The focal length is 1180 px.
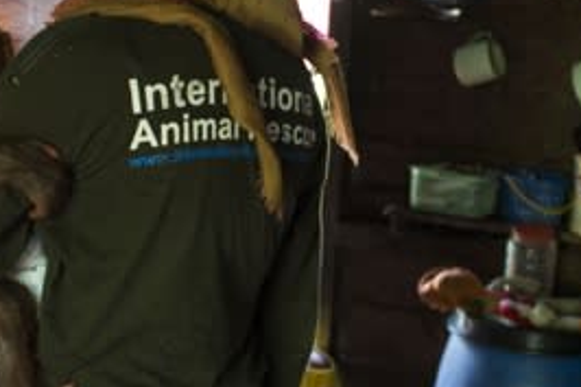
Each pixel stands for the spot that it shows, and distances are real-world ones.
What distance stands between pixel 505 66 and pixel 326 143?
6.65 feet

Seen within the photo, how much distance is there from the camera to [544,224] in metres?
3.46

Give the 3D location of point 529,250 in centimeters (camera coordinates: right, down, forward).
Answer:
(70, 17, 340)

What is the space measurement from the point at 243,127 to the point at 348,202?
2.56m

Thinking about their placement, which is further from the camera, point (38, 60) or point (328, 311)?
point (328, 311)

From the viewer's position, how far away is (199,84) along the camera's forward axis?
141 cm

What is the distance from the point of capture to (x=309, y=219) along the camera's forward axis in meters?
1.69

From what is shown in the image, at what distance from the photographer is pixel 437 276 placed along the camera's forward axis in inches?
133

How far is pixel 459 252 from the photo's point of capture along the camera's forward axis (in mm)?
3734

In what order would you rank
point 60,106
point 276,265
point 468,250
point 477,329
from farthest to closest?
point 468,250 > point 477,329 > point 276,265 > point 60,106

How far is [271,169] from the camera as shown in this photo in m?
1.46

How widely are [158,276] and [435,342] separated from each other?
2552 millimetres

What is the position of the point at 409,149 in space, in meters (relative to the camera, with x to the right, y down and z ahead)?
(0.39, -0.14, 3.86)

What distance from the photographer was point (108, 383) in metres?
1.43

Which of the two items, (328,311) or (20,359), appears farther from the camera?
(328,311)

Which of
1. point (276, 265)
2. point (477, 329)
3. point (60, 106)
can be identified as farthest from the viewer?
point (477, 329)

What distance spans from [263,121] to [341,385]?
239 centimetres

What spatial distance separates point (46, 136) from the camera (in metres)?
1.38

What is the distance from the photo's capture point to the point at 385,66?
3854 millimetres

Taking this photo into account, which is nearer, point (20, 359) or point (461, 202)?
point (20, 359)

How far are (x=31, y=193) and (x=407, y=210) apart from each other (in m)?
2.43

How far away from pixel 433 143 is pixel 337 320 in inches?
27.7

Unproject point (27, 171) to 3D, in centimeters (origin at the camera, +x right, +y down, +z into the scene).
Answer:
(-29, -2, 134)
